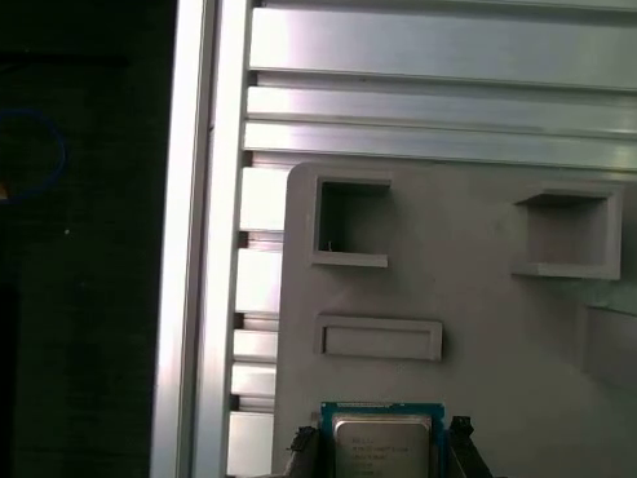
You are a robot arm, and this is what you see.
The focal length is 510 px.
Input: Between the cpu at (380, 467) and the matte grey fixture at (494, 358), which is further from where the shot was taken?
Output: the matte grey fixture
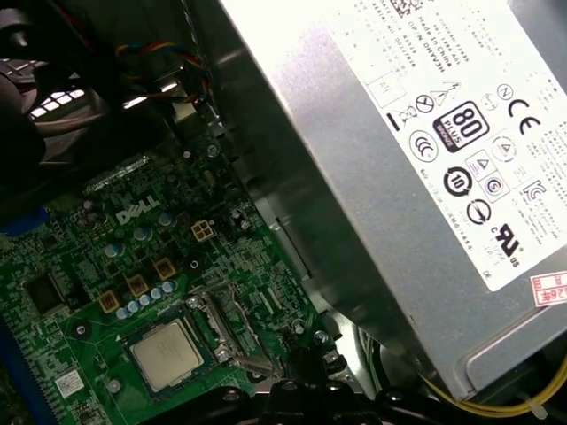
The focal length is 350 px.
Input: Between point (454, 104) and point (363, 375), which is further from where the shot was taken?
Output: point (363, 375)
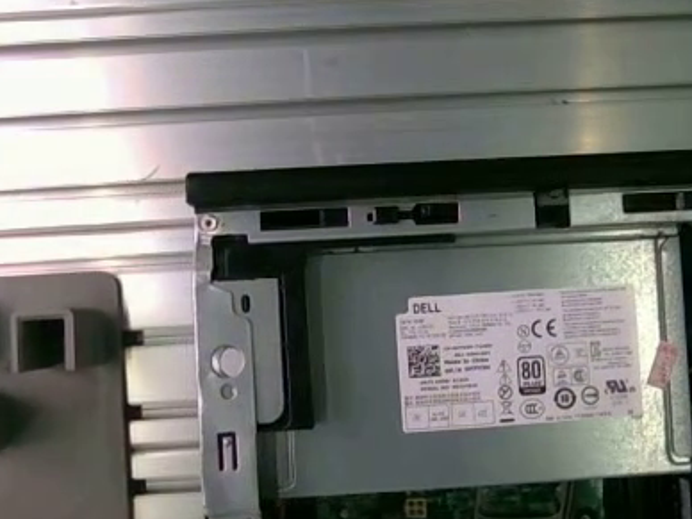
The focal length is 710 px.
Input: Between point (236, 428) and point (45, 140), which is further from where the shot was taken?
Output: point (45, 140)
